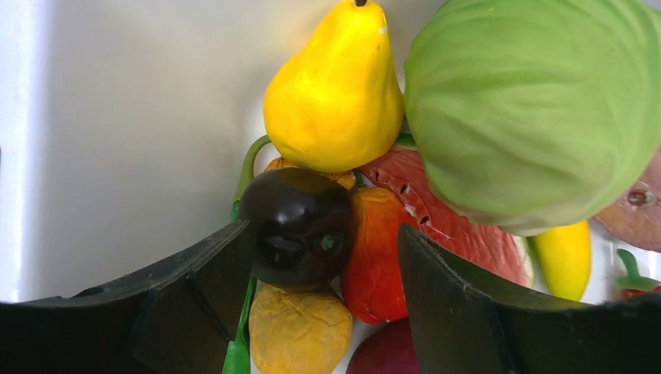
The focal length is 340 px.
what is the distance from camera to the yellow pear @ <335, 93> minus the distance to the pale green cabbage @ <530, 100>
52 mm

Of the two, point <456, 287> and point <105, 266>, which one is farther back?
point <105, 266>

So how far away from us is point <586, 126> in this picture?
96 mm

